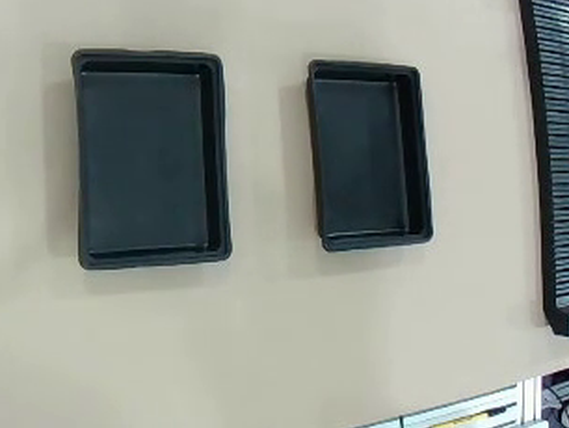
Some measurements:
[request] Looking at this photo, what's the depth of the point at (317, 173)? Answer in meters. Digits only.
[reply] 0.659
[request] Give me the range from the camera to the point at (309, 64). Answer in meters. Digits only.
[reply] 0.650
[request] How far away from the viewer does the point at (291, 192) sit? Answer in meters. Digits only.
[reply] 0.668
